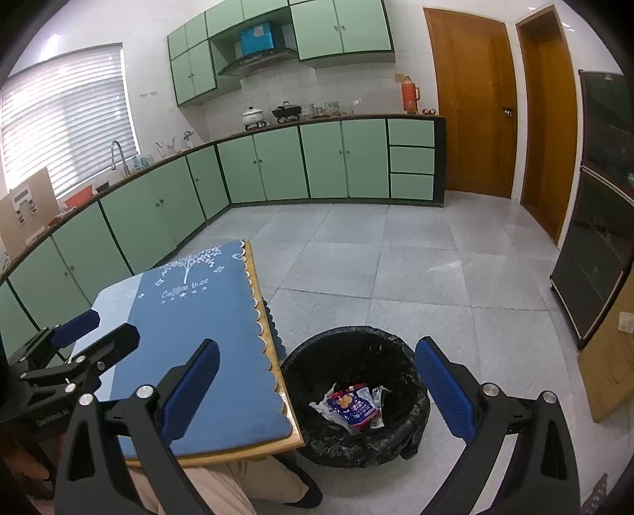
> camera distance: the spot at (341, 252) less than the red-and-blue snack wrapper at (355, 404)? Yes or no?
no
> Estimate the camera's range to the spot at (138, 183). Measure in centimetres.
137.3 cm
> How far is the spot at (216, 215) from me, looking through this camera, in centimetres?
234.1 cm
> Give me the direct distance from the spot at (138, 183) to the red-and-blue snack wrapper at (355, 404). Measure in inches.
76.3 in
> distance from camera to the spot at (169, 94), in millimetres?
1833 mm
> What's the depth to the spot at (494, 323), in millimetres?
868 mm
